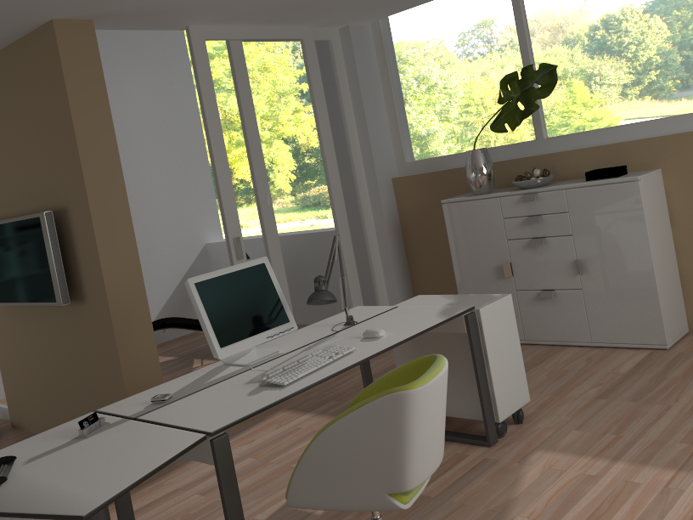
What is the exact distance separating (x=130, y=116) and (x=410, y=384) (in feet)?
20.6

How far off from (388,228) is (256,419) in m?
2.10

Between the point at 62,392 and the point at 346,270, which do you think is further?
the point at 346,270

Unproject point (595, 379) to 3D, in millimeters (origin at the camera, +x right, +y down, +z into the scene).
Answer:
(1452, 689, 4412)

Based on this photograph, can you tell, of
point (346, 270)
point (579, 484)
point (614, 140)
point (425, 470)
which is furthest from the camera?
point (346, 270)

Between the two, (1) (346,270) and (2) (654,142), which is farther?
(1) (346,270)

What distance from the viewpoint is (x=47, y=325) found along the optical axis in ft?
16.7

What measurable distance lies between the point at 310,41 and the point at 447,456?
137 inches

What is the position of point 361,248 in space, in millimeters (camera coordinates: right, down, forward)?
(124, -100, 6256)

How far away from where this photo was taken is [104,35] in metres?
7.60

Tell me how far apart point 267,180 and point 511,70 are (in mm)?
1996

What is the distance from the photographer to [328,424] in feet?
7.99

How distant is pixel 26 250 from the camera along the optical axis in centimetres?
479

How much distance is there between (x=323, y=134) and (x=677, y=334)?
9.64 ft

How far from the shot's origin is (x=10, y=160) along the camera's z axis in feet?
16.4

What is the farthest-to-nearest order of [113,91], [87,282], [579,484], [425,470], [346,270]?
[113,91] > [346,270] > [87,282] > [579,484] > [425,470]

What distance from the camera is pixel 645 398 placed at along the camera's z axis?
3.99 m

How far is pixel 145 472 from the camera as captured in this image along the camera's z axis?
234cm

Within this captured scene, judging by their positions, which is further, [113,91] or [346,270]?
[113,91]

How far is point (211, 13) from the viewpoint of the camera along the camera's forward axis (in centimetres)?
478

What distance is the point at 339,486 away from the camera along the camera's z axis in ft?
8.02

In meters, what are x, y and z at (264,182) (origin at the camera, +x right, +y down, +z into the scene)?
(-0.60, -0.57, 5.48)

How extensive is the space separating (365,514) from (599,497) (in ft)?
3.20
